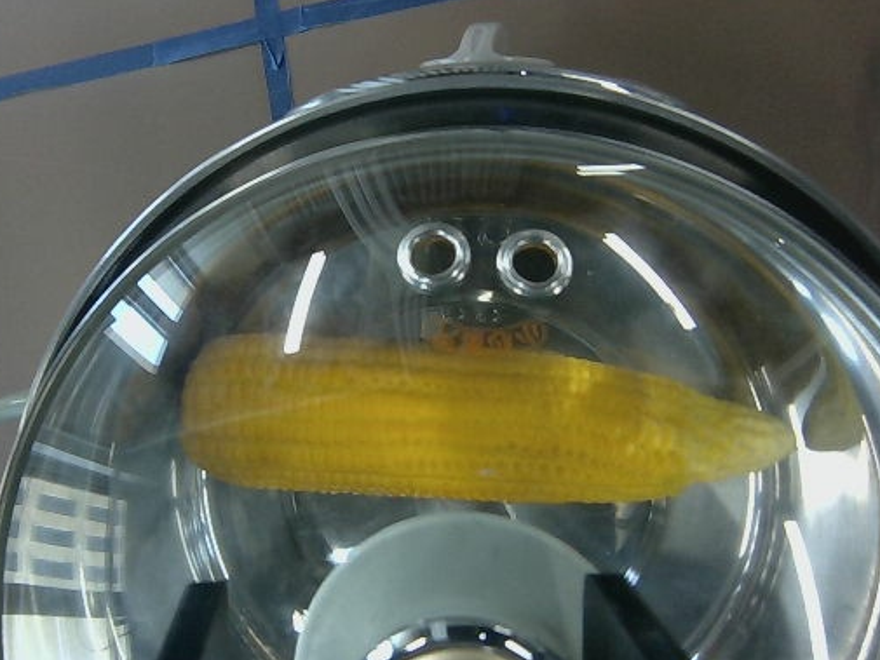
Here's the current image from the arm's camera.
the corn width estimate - 4.8 centimetres
